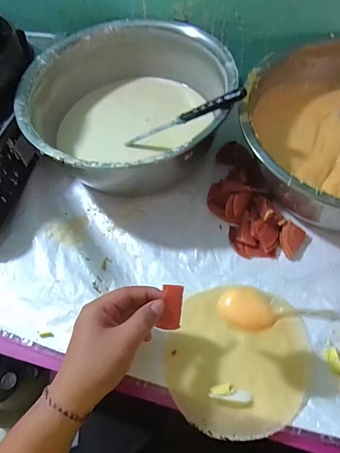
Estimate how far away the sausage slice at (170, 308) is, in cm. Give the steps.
Opposite edges: (172, 285), (167, 330)
Real span ≈ 4.9 cm
Span in pixels = sqrt((172 - 167)^2 + (330 - 285)^2) = 45 px
Focal length ≈ 340 px
Depth = focal length * real span / span in pixels = 340 * 4.9 / 45 = 37.0 cm
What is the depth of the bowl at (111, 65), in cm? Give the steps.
Opposite edges: (14, 110), (229, 110)
Real span ≈ 32.7 cm
Span in pixels = 229 - 14 = 215 px
Depth = focal length * real span / span in pixels = 340 * 32.7 / 215 = 51.7 cm
